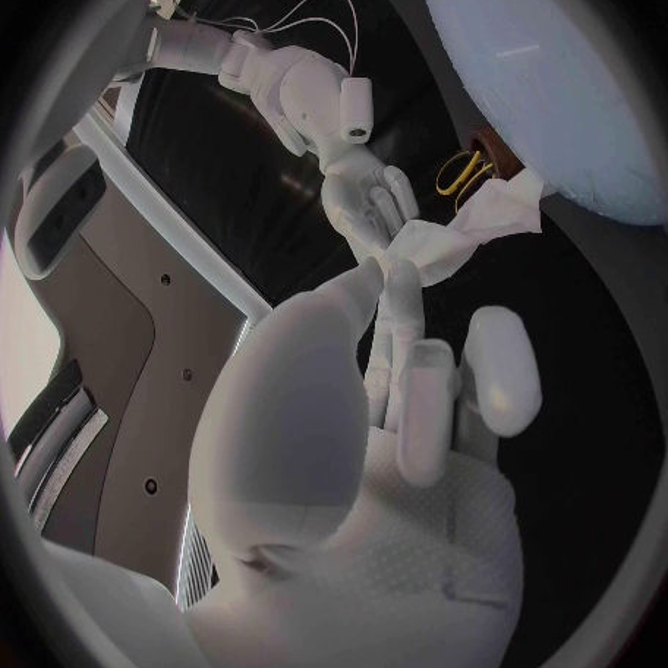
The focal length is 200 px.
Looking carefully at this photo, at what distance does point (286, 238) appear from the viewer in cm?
126.5

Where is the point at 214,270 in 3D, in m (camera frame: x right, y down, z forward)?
(-0.912, -0.386, 1.342)

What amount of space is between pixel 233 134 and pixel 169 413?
4.400ft

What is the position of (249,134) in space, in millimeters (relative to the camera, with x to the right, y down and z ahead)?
(-476, -883, 840)

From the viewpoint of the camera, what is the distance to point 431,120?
66.9 cm

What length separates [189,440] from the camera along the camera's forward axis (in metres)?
0.96

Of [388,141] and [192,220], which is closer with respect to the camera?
[388,141]

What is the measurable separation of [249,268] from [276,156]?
2.522 feet

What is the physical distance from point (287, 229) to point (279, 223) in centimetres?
6.6

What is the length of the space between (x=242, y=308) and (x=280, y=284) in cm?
33.6

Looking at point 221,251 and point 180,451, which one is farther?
point 221,251

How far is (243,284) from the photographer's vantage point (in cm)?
151.6

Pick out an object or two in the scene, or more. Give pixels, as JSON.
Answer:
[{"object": "balloon", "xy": [574, 82]}, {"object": "mask", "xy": [457, 232]}]

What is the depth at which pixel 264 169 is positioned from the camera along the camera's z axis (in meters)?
0.97

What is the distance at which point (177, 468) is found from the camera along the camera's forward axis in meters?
0.86

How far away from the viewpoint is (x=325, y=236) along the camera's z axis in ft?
3.98

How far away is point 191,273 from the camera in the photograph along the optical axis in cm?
119.4
